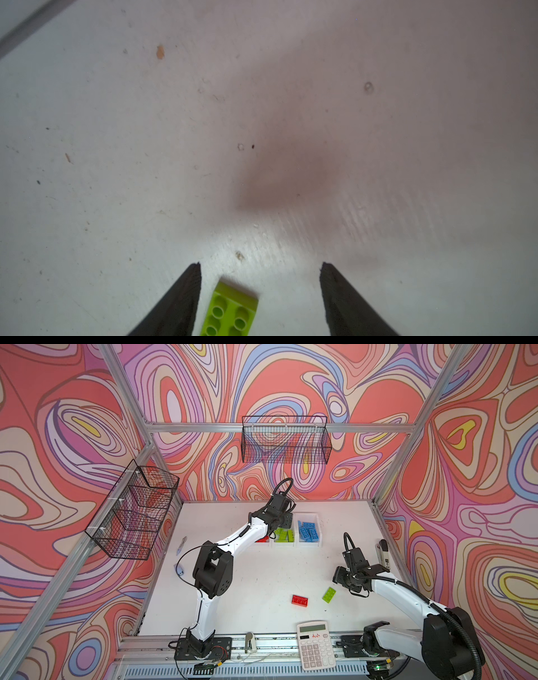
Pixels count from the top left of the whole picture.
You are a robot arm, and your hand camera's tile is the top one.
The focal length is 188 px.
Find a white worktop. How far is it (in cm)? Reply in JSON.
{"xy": [146, 145], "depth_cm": 13.2}
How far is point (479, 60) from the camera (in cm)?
9.0
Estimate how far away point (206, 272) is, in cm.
13.8
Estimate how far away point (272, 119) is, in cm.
11.3
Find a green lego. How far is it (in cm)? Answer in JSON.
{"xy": [232, 308], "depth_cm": 12.6}
